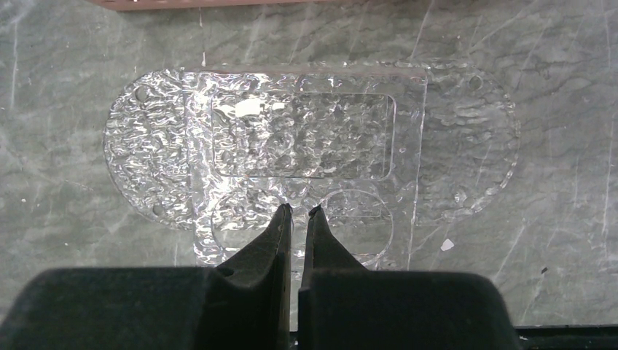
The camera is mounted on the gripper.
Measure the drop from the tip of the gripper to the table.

0.083 m.

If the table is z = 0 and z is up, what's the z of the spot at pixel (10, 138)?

0.000 m.

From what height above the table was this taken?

0.225 m.

